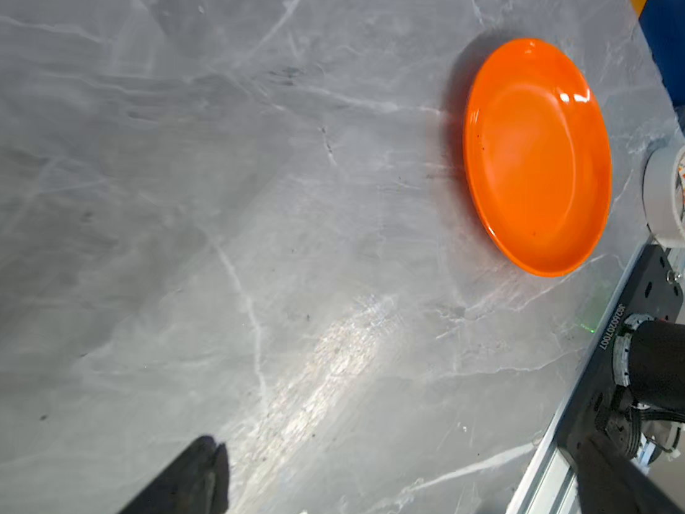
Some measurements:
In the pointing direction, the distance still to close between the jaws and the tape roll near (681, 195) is 11.5 inches.
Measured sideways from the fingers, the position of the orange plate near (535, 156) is 4.0 inches to the right.
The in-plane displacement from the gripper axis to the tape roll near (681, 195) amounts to 10.4 inches to the right and 2.6 inches down.
